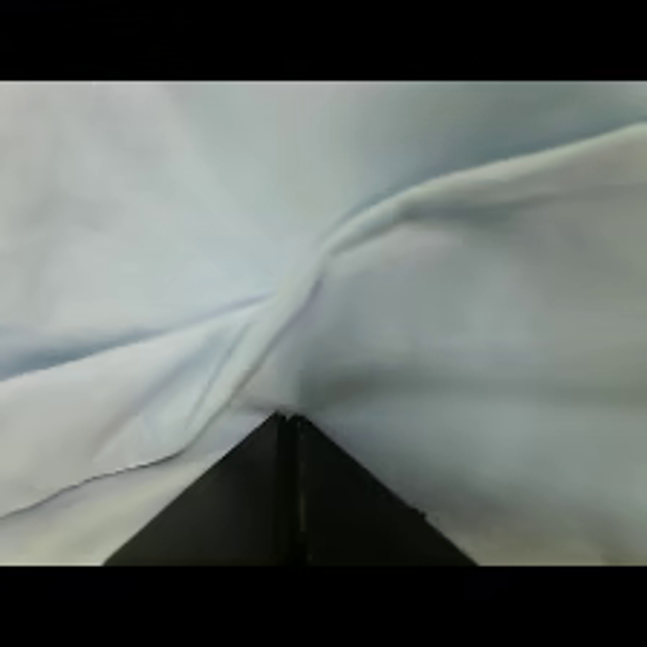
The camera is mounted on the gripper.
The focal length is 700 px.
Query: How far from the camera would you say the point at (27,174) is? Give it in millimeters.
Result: 151
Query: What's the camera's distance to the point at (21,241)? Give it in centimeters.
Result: 15.6
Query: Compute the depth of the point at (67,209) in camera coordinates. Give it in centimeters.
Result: 15.9
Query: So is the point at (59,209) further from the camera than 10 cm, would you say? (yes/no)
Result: Yes.
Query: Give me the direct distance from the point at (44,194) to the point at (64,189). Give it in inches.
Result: 0.2
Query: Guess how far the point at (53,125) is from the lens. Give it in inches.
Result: 5.9
